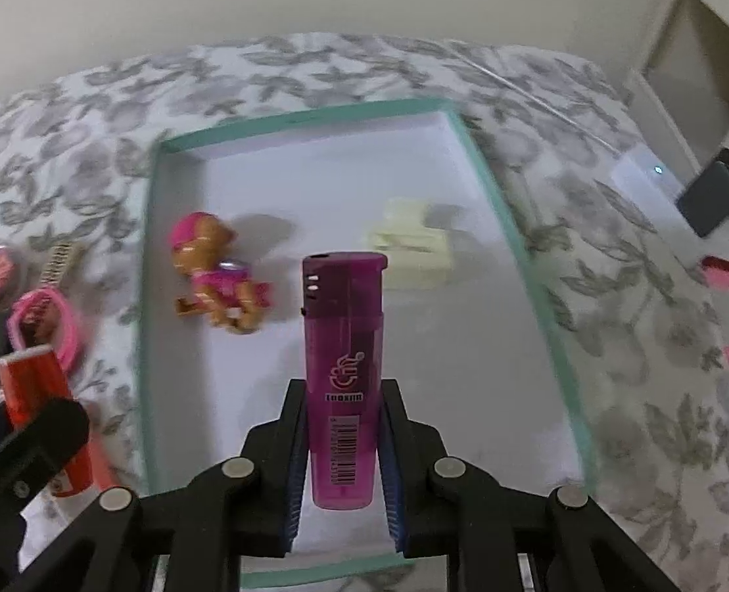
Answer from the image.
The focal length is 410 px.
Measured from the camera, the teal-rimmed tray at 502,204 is 0.245 metres away.
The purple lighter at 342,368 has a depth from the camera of 0.100 metres.
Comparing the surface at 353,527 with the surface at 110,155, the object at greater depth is the surface at 110,155.
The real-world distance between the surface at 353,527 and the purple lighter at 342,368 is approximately 0.137 metres.
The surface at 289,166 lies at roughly 0.284 metres from the camera.
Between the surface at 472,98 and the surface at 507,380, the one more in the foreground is the surface at 507,380.
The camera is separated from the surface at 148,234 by 0.232 metres.
